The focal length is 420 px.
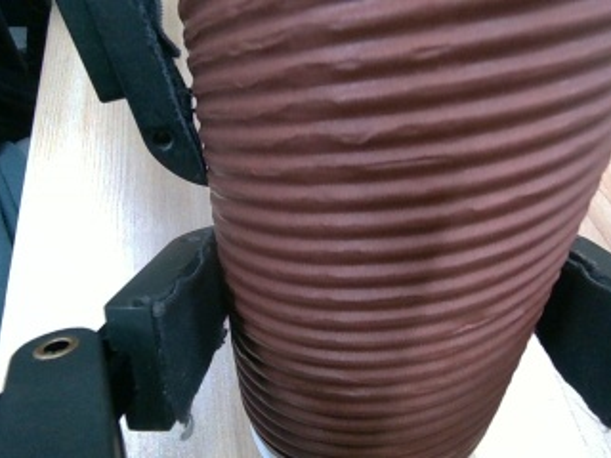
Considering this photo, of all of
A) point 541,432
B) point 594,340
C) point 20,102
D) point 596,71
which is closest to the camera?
point 596,71

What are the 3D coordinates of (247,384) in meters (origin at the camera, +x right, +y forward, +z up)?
(-0.011, 0.083, -0.031)

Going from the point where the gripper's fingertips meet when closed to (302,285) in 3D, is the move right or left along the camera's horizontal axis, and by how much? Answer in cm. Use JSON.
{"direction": "left", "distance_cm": 1.9}

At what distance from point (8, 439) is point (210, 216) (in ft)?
0.47

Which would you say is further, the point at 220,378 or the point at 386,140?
the point at 220,378

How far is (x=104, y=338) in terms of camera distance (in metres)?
0.07

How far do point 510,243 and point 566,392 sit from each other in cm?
11.6

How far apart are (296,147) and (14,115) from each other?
306 mm

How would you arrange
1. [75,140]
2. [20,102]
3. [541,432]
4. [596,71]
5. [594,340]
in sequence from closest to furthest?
[596,71]
[594,340]
[541,432]
[75,140]
[20,102]

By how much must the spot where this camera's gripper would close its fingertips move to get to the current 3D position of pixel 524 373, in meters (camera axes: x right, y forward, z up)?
(0.059, 0.028, -0.044)

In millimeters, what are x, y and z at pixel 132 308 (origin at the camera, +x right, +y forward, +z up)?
(-26, 64, -12)

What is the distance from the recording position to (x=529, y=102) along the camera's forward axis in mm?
44

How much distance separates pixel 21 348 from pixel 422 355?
0.06m

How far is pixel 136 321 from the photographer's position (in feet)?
0.21

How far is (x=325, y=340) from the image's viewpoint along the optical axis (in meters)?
0.06

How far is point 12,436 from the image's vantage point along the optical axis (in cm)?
5.0

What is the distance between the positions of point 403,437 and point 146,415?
0.144ft

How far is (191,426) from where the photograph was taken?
0.15 m

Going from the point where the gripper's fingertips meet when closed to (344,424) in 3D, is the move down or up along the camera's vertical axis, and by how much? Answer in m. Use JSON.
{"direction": "down", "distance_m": 0.027}

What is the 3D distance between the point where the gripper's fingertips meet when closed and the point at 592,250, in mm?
51

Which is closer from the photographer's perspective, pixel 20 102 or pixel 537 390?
pixel 537 390

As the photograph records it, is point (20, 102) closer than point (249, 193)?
No

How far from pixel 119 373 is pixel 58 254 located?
0.15m

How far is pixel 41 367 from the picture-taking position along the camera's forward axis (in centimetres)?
6.0

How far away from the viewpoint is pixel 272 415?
7.9cm

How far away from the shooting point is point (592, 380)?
0.07 m

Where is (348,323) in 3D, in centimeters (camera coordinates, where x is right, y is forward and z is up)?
(0.6, 6.0, -1.4)
